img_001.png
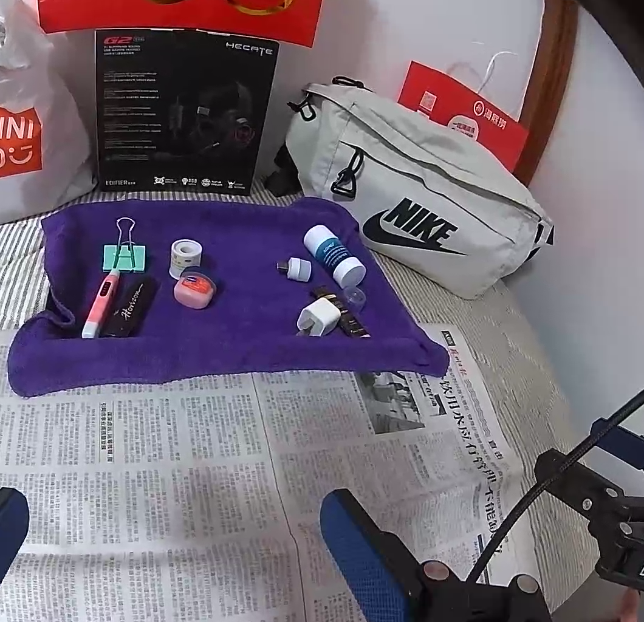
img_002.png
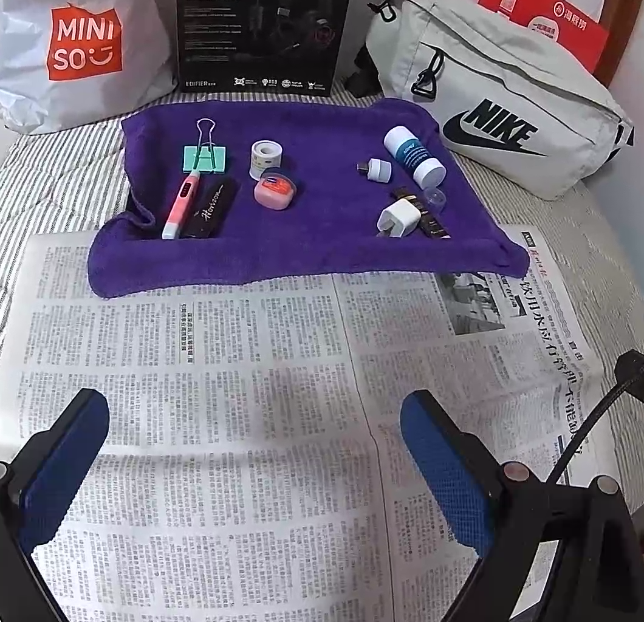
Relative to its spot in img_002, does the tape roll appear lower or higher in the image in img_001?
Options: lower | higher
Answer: lower
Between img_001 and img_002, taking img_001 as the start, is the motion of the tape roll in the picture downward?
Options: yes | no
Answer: no
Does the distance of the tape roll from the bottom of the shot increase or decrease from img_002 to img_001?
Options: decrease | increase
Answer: decrease
